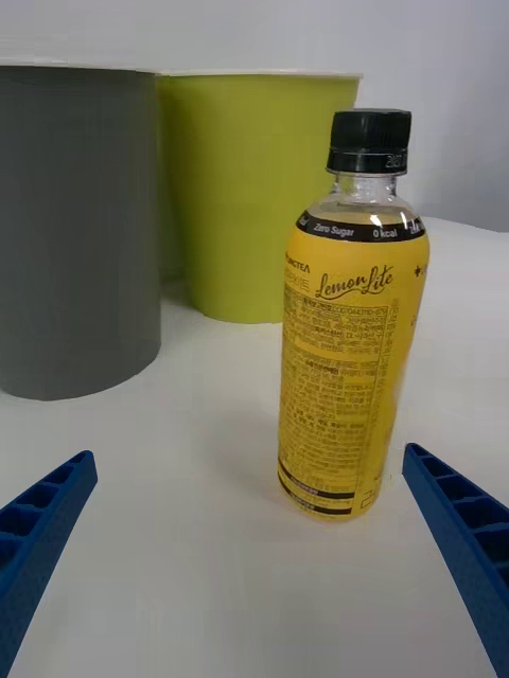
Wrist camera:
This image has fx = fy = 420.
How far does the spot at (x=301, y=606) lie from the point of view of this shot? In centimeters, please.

Estimated at 19.2 centimeters.

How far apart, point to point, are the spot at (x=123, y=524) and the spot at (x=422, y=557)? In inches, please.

Around 6.4 inches, point to point.

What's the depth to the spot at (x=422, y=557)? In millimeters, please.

I'd say 212 millimeters.

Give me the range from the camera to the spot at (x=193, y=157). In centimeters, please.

36.4 centimeters.

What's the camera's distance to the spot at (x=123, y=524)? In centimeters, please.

I'd say 23.5 centimeters.

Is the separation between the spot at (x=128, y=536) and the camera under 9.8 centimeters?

No

